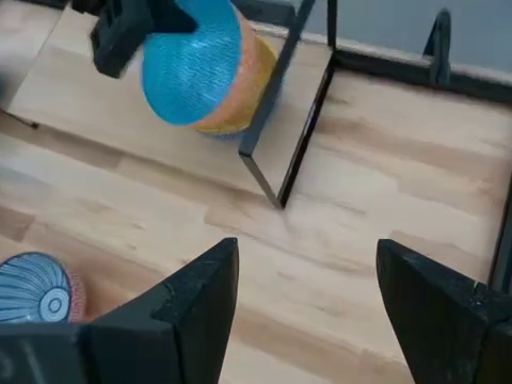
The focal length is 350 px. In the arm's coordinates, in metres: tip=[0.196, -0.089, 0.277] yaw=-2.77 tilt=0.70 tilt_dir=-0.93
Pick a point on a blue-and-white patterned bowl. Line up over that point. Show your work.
Blue-and-white patterned bowl: pixel (32, 292)
Spot straight below the gripper: (342, 288)
Gap right in the image ≈ -0.364 m
Gap up in the image ≈ -0.005 m
Image right, in the arm's axes = (cos(yaw), sin(yaw)) = (cos(-2.77), sin(-2.77)) = (-0.932, -0.363)
Image up, in the arm's axes = (-sin(yaw), cos(yaw)) = (0.363, -0.932)
Move = gap right × image right + gap up × image up = -0.364 × (-0.932, -0.363) + (-0.005) × (0.363, -0.932) = (0.337, 0.137) m
Target = tip + move = (0.196, -0.089) + (0.337, 0.137) = (0.533, 0.048) m
Distance to move = √(0.337² + 0.137²) = 0.364 m
Already lined up (within 0.02 m)? 0.364 ≥ 0.02, so no
